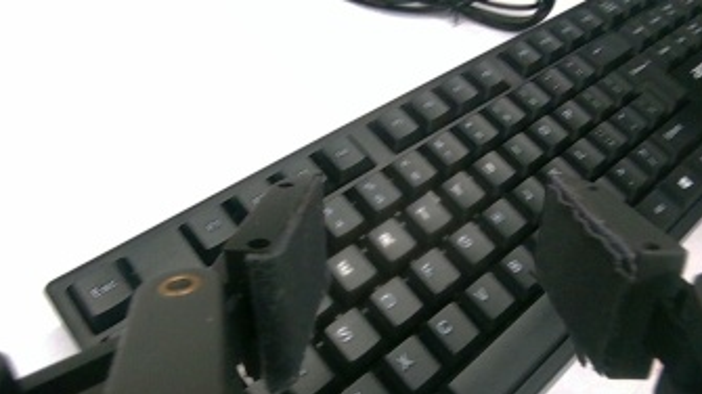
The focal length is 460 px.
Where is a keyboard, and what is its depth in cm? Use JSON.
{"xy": [635, 97], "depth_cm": 23.1}
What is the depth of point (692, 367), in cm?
7.0
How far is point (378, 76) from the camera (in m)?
0.235
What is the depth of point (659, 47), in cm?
25.1
